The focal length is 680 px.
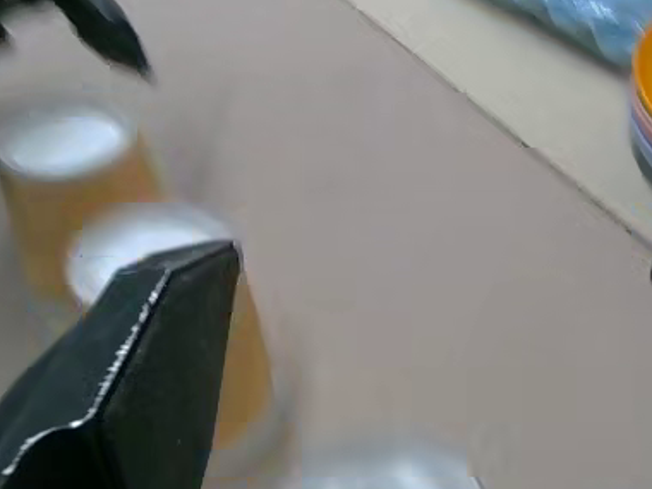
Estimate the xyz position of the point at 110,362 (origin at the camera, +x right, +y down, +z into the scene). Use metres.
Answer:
(-0.020, 0.011, 0.067)

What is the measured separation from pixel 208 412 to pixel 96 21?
269 mm

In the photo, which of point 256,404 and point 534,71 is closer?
point 256,404

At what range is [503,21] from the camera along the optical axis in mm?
550

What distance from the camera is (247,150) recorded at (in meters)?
0.425

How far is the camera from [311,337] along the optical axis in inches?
12.44

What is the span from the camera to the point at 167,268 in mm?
81

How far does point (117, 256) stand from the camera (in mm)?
232

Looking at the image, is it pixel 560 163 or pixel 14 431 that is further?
pixel 560 163

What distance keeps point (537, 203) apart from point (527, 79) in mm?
139

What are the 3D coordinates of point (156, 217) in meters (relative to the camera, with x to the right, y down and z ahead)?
(-0.059, -0.010, 0.246)

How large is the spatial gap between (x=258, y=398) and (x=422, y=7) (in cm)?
40.4

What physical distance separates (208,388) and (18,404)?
0.028m

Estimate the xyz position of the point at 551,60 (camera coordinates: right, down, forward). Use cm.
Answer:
(17.3, -14.1, 50.1)

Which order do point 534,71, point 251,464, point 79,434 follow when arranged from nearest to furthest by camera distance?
1. point 79,434
2. point 251,464
3. point 534,71

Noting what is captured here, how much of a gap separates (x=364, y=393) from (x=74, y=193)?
141mm

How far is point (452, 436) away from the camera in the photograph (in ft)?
0.905

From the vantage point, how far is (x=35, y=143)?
0.865ft

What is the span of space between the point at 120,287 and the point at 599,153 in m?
0.396

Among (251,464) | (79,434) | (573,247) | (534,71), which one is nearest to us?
(79,434)

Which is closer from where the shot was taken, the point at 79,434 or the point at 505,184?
the point at 79,434

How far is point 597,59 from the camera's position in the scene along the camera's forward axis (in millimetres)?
502

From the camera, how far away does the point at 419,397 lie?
0.291 m
